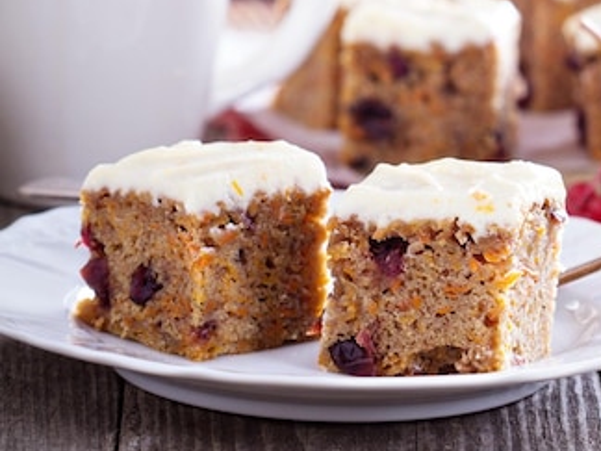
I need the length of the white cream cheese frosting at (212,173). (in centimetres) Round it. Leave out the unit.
6
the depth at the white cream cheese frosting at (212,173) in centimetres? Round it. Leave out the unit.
74
